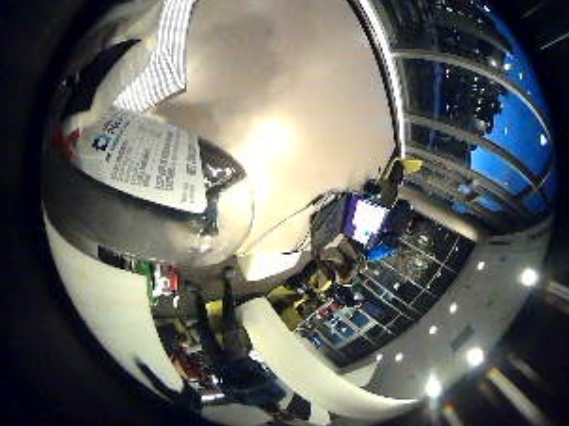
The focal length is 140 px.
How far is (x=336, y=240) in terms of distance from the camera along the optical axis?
101.0 centimetres

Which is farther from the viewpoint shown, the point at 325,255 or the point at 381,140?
the point at 325,255

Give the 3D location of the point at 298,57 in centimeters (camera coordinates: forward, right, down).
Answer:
(20.6, 2.5, -36.4)

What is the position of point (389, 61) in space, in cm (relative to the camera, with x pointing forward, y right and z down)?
(71.8, 121.4, -166.9)

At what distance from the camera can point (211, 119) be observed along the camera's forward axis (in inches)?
8.65

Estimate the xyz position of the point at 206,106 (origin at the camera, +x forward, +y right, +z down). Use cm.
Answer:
(19.9, -15.5, -18.8)

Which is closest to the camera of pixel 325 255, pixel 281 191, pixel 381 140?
pixel 281 191

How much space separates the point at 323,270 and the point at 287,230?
155.9cm

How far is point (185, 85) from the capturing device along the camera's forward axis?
5.71 inches

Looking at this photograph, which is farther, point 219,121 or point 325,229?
point 325,229

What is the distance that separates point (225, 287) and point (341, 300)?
3.890 m

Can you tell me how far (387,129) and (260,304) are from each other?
286.4cm

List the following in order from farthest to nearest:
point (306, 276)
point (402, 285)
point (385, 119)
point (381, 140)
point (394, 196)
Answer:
point (402, 285)
point (306, 276)
point (394, 196)
point (381, 140)
point (385, 119)

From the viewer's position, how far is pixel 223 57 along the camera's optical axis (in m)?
0.148

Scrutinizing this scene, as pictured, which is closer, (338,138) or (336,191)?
(338,138)

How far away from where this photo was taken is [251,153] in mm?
310

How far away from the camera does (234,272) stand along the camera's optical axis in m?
1.676

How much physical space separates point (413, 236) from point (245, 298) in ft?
16.270

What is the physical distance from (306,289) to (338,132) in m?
3.176

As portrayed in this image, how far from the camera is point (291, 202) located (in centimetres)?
48.7

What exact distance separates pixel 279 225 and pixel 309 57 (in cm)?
52.8

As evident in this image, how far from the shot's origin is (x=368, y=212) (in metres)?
0.651

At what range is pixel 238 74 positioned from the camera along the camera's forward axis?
18.5 cm
